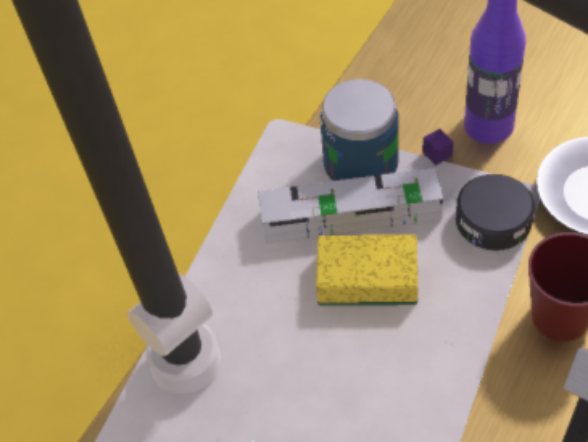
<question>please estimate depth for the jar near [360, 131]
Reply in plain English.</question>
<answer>The depth is 112.4 cm.</answer>
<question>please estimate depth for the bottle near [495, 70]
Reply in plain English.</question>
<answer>The depth is 113.7 cm.</answer>
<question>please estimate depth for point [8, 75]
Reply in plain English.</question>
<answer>The depth is 241.4 cm.</answer>
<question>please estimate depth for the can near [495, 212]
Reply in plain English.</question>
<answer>The depth is 112.6 cm.</answer>
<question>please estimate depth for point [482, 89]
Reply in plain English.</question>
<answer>The depth is 116.7 cm.</answer>
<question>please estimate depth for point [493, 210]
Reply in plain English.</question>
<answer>The depth is 112.7 cm.</answer>
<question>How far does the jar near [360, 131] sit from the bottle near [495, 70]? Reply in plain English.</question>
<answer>Roughly 16.3 cm.</answer>
